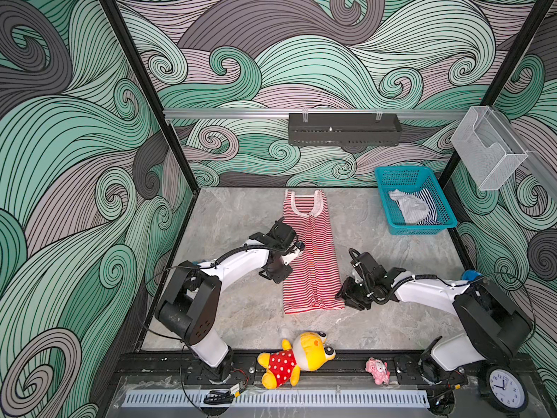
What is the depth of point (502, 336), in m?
0.437
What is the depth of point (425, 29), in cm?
77.9
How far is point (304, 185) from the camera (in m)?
1.265
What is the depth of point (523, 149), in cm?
76.2
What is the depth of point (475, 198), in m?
1.023
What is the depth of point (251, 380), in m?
0.729
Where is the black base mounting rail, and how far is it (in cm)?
(139, 371), 75.4 cm
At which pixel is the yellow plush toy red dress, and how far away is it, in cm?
(309, 352), 71.7 cm
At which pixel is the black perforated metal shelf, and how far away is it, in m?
(378, 128), 0.970 m
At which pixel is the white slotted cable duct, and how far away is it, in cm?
(146, 398), 71.3 cm
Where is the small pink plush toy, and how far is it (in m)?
(380, 371), 0.717 m
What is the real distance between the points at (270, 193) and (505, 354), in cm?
99.1
